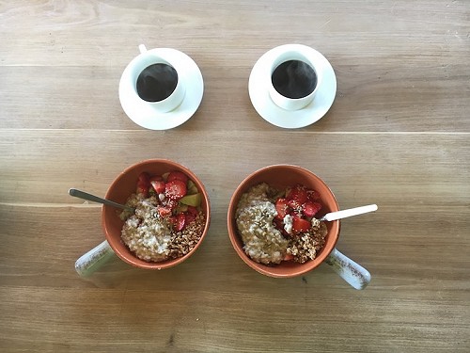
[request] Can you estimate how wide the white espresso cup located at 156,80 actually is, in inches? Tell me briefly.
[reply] 3.1 inches wide.
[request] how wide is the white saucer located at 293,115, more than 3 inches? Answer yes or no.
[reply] Yes
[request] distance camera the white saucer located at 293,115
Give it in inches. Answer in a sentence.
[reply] It's about 43.0 inches away.
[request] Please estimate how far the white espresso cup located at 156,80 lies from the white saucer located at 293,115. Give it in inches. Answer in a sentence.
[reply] They're about 8.3 inches apart.
